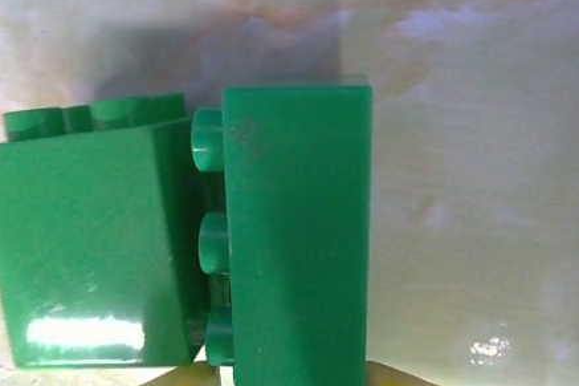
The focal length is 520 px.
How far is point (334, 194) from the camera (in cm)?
6.9
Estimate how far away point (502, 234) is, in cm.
10.0
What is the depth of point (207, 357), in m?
0.080
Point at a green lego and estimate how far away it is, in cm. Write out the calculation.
Position in the image: (90, 198)
Edges: (77, 107), (110, 365)
Size in pixels = √((110 − 77)² + (365 − 107)²) = 260 px
Real size ≈ 4.2 cm
Distance from the camera = focal length × real size / size in pixels = 520 × 4.2 / 260 = 8.4 cm
